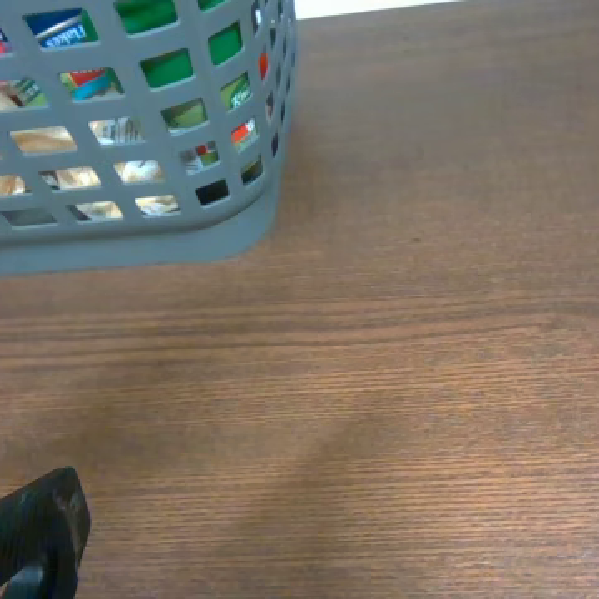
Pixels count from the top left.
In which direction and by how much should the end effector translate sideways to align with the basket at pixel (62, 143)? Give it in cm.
14.3cm to the left.
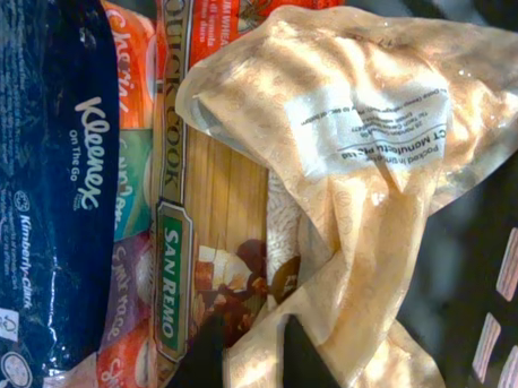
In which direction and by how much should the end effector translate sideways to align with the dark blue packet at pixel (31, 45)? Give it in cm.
8.4cm to the left.
